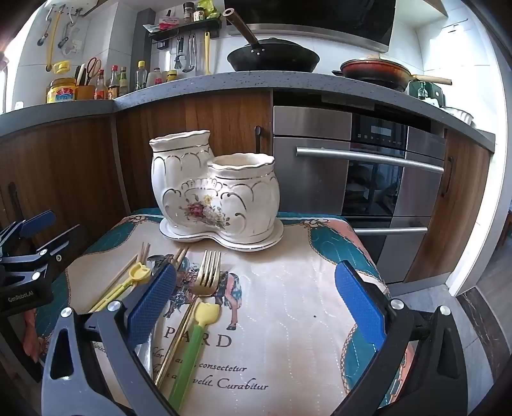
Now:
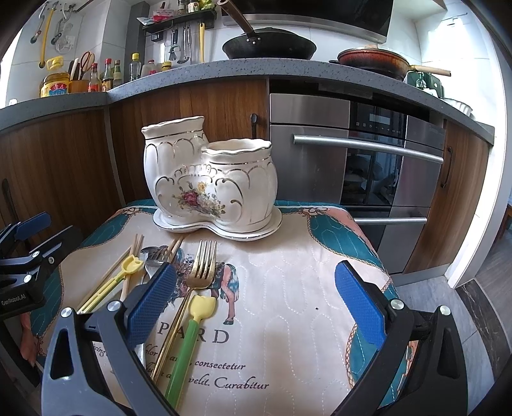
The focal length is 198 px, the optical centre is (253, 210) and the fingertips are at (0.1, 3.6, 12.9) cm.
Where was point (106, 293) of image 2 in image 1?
[113, 298]
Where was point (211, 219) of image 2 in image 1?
[216, 230]
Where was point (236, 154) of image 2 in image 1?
[240, 169]
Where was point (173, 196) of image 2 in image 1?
[180, 208]
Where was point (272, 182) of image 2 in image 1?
[274, 196]
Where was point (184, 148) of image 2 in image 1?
[191, 161]
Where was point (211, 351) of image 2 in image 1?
[214, 354]
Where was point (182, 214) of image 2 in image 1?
[188, 225]
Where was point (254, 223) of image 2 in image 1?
[257, 235]
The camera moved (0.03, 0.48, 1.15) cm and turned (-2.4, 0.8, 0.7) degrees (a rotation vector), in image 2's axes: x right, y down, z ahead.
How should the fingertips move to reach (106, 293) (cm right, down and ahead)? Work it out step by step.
Same point in image 1: (113, 298)
Lens distortion: too large to triangulate
Estimated depth ~ 14.6 cm
Right of the camera ~ -15.0 cm
Down from the camera ~ 8.5 cm
From the fingertips = (right, down, depth) - fingertips = (-15.0, 8.5, 14.6) - (0.1, 3.6, 12.9) = (-15.1, 4.9, 1.7) cm
Between the fingers? no
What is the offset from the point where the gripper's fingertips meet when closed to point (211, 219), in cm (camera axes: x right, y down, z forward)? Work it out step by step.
Same point in image 1: (216, 230)
Lens distortion: small
Without the rotation = (216, 230) rotated by (2.4, -0.8, -0.7) degrees = (213, 222)
Disparity in y = 222 - 219 = 3 px, too small to triangulate
Estimated depth ~ 24.3 cm
Right of the camera = (x - centre x) * depth / focal length = (211 - 253) * 24.3 / 198 = -5.2 cm
Down from the camera = (y - centre y) * depth / focal length = (219 - 210) * 24.3 / 198 = 1.1 cm
From the fingertips = (right, down, depth) - fingertips = (-5.2, 1.1, 24.3) - (0.1, 3.6, 12.9) = (-5.3, -2.5, 11.4) cm
Between the fingers? no
